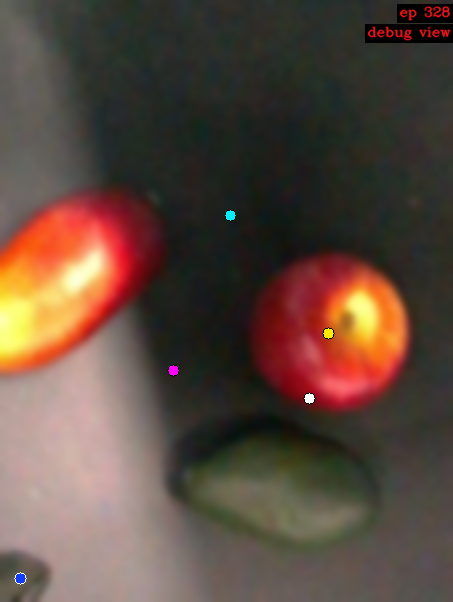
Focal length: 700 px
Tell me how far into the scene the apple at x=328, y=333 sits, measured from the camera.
~35.3 cm
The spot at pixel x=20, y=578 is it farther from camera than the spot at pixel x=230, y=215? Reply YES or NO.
NO
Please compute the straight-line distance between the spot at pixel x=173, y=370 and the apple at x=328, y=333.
~8.8 cm
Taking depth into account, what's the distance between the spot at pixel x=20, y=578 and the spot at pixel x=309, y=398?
~27.4 cm
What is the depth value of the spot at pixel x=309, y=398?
~36.3 cm
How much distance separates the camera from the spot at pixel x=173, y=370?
~38.5 cm
